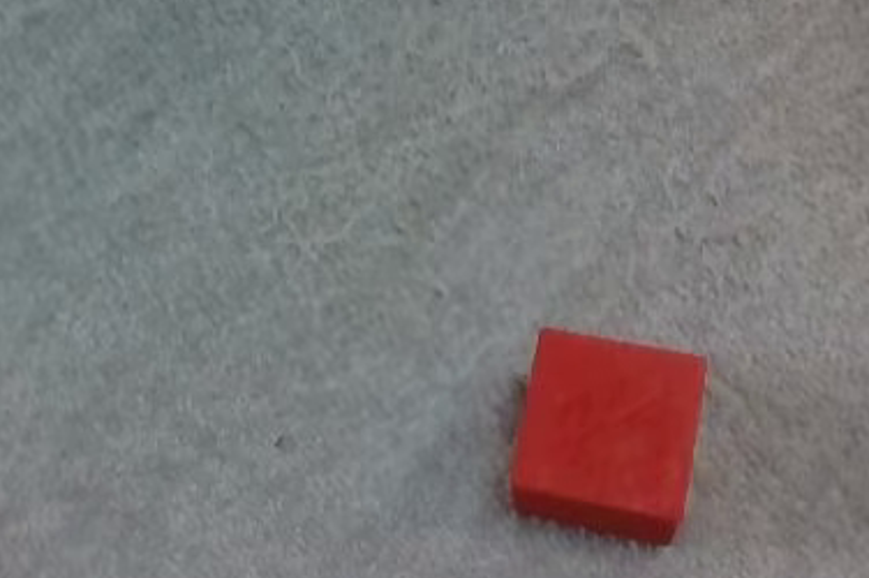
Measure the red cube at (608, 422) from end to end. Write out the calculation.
Real span ≈ 4.8 cm
Opposite edges: (590, 530), (622, 341)
Apparent span = sqrt((622 - 590)^2 + (530 - 341)^2) = 192 px
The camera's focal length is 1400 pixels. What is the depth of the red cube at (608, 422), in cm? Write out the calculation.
Depth = focal length * real span / apparent span = 1400 * 4.8 / 192 = 35.0 cm
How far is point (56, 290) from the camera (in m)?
0.398
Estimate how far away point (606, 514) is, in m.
0.329
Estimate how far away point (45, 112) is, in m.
0.417
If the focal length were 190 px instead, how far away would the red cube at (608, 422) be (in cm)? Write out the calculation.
Depth = focal length * real span / apparent span = 190 * 4.8 / 192 = 4.8 cm
